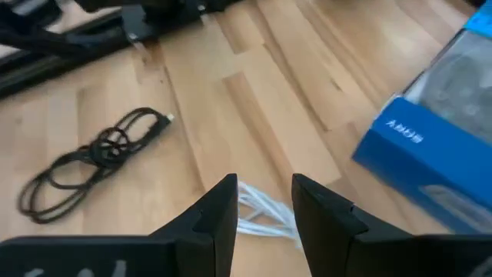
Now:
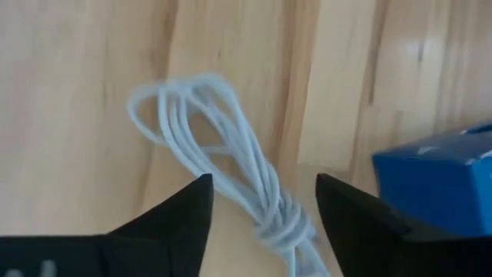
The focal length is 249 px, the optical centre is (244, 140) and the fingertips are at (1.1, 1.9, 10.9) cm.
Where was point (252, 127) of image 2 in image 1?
[264, 192]
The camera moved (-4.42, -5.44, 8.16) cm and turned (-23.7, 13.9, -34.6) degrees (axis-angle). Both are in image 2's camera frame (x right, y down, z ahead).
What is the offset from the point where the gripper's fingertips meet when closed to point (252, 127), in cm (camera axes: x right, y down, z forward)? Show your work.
In image 1: (264, 192)
Lens distortion: small
With the camera's turn undone = (264, 192) rotated by (23.7, -13.9, 34.6) degrees = (203, 77)
Parallax in y = 77 - 127 = -50 px
Pixels from centre = 77 - 140 = -63 px
Depth = (focal length * move down - pixels from centre * move ahead) / parallax = (249 * (-5.44) - (-63) * 8.16) / (-50) = (-1354.56 - (-514.08)) / (-50) = -840.48 / (-50) = 16.8 cm
Right of the camera = (x - centre x) * depth / focal length = (252 - 244) * 16.8 / 249 = 0.5 cm
Down from the camera = (y - centre y) * depth / focal length = (127 - 140) * 16.8 / 249 = -0.9 cm
Offset = (right, down, depth) - fingertips = (0.5, -0.9, 16.8) - (1.1, 1.9, 10.9) = (-0.6, -2.8, 5.9) cm
If I closed now, would that point be between the fingertips? no
